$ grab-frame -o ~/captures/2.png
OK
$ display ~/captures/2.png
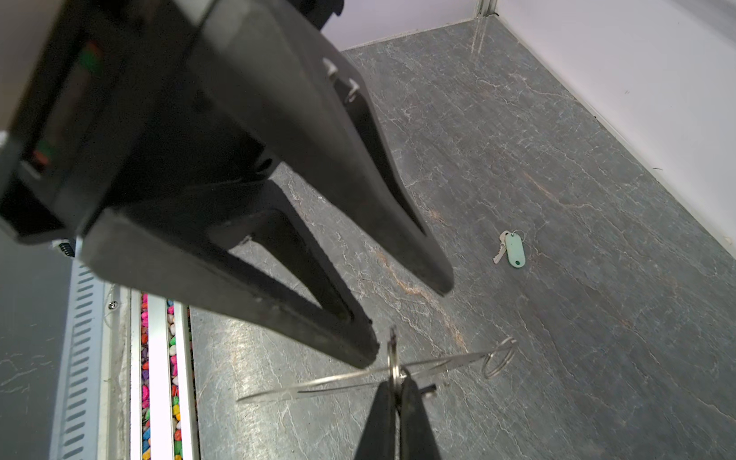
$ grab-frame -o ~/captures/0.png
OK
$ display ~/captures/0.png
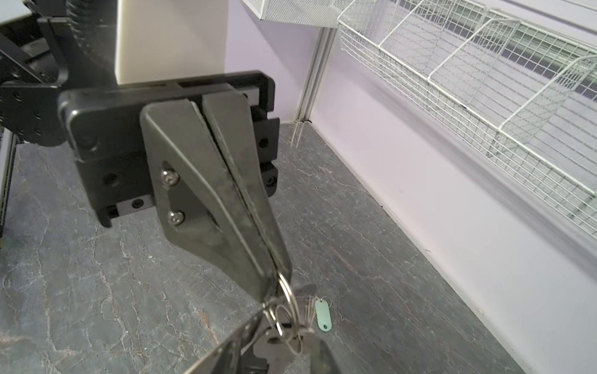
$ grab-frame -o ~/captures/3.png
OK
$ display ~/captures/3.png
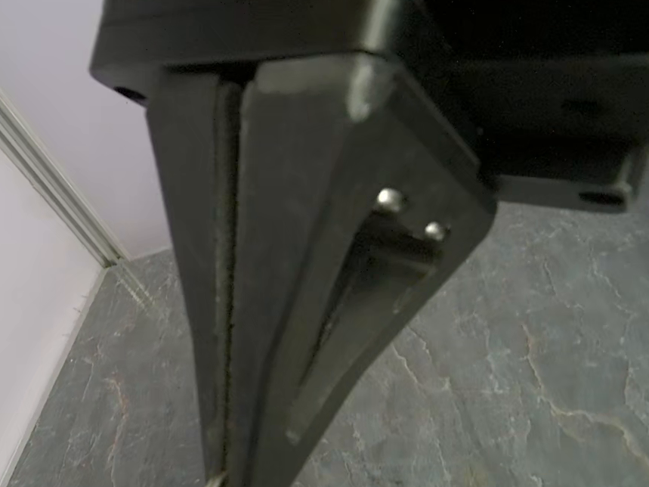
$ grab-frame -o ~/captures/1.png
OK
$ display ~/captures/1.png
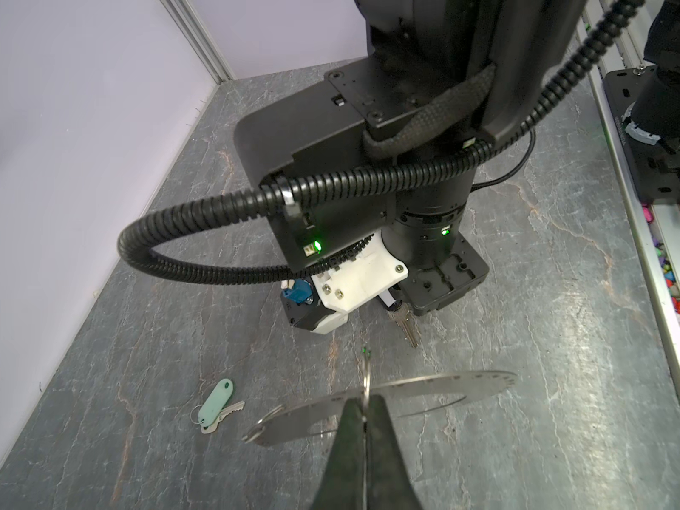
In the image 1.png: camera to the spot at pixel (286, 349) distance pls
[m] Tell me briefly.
0.339 metres or so.
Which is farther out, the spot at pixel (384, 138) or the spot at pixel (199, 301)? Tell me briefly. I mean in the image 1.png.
the spot at pixel (199, 301)
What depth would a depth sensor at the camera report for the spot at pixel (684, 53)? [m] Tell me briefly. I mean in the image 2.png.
About 0.393 metres from the camera.
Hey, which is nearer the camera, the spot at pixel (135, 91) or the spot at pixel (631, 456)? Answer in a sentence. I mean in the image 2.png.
The spot at pixel (135, 91) is in front.
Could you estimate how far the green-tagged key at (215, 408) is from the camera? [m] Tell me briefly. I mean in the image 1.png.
About 0.332 metres.
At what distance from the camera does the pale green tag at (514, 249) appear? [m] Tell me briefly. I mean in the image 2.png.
0.401 metres or so.
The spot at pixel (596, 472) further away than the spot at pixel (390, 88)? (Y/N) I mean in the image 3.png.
Y
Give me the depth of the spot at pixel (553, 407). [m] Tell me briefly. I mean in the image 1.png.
Roughly 0.236 metres from the viewpoint.
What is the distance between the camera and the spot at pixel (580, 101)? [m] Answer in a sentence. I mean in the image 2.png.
The depth is 0.535 metres.
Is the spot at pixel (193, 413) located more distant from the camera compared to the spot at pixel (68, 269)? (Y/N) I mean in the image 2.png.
N
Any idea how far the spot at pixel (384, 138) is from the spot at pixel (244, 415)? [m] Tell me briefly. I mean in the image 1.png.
roughly 0.322 metres
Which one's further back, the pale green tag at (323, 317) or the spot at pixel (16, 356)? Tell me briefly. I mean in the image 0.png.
the pale green tag at (323, 317)
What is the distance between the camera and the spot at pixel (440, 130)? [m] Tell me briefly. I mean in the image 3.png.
0.088 metres, roughly.
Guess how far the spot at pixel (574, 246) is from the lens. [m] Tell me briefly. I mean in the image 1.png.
Depth: 0.287 metres.
